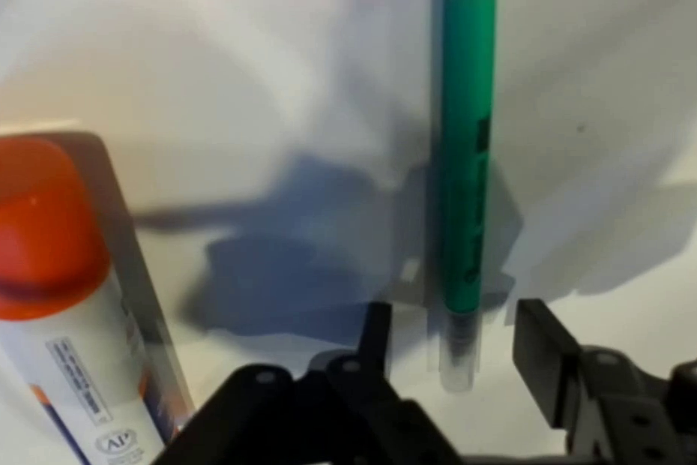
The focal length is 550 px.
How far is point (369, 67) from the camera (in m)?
0.12
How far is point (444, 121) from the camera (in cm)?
12.2
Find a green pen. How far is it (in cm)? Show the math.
Pixel: (470, 235)
Edges: (440, 195), (484, 196)
Size in pixels = √((484 − 440)² + (196 − 195)²) = 44 px
True size ≈ 1.1 cm
Distance = focal length × true size / size in pixels = 550 × 1.1 / 44 = 13.8 cm
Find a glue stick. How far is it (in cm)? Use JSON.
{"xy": [0, 201], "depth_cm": 9.3}
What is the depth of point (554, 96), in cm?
12.9
